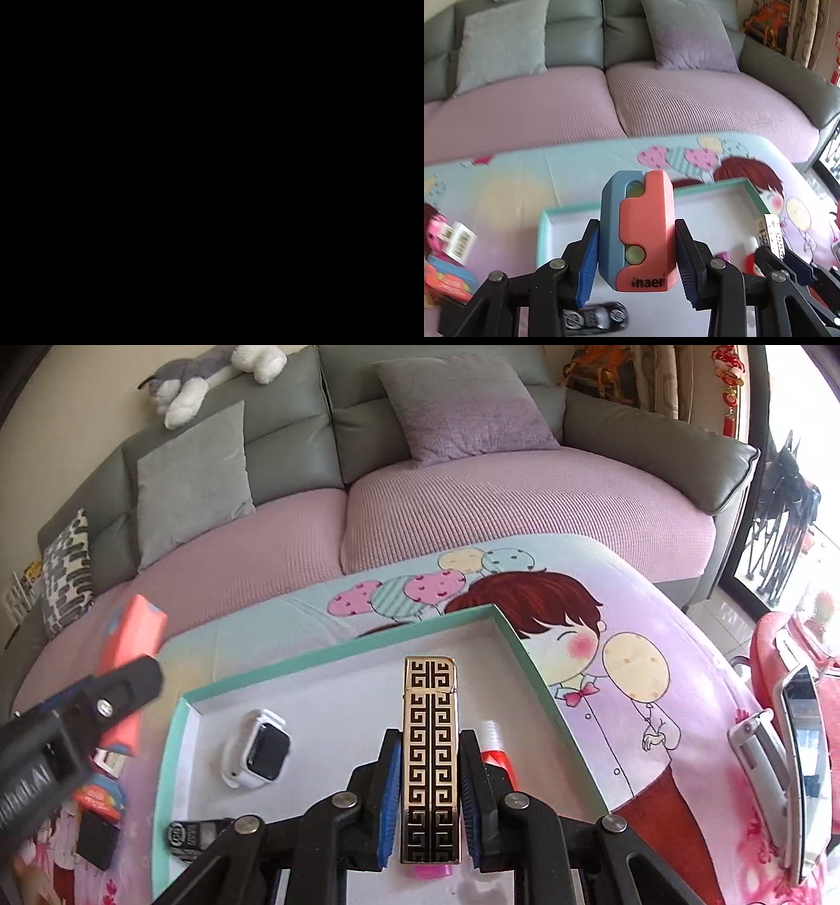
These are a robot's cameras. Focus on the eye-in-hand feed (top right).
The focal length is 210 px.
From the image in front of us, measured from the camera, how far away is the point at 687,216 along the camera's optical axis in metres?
0.269

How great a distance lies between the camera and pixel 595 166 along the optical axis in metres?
0.333

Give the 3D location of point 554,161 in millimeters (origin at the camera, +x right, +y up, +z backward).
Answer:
(-130, 11, -337)

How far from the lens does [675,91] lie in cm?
55.5

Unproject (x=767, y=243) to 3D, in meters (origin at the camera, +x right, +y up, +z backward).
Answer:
(0.122, -0.067, -0.151)

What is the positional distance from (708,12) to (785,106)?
1.807ft

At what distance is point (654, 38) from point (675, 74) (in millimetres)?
202

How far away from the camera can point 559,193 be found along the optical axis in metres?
0.289

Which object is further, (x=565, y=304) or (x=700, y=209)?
(x=700, y=209)

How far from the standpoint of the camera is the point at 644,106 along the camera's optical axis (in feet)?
1.682

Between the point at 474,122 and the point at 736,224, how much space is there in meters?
0.622

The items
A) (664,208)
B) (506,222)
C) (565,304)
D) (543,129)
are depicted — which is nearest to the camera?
(565,304)

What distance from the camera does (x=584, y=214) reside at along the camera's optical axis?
25.1 centimetres

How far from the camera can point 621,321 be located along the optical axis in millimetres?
161

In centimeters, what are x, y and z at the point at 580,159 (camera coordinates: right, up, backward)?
(-8.7, 1.6, -34.5)

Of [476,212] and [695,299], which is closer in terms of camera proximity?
[695,299]

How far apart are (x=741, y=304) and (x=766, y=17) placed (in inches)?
60.04

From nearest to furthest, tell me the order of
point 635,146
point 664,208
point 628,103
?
1. point 664,208
2. point 635,146
3. point 628,103

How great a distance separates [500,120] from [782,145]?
0.808 meters

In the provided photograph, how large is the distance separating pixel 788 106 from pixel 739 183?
1.998 ft

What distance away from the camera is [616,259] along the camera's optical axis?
0.323 feet

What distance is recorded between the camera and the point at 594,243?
0.100 metres

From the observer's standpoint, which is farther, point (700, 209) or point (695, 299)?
point (700, 209)
